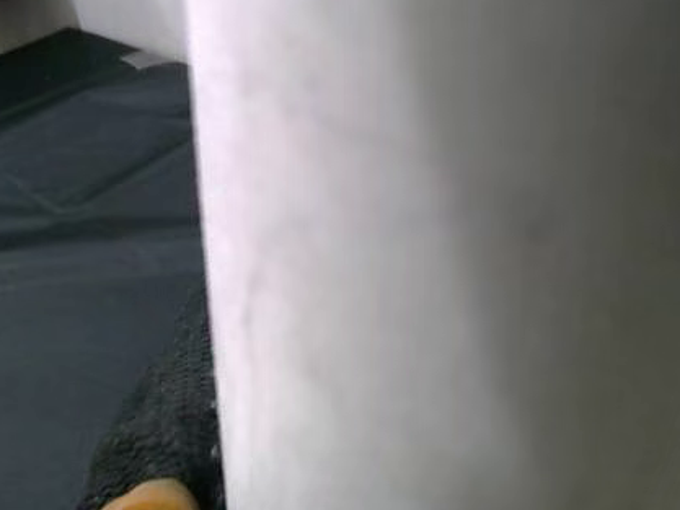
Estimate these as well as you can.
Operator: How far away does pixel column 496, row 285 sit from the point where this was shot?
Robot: Around 5.5 cm.
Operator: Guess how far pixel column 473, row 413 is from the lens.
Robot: I'd say 5.9 cm.
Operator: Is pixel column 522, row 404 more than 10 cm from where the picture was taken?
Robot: no
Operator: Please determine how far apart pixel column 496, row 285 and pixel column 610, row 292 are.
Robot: It's about 0.9 cm.
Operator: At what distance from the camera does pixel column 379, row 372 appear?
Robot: Close to 5.9 cm.
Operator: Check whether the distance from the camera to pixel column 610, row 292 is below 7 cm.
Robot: yes
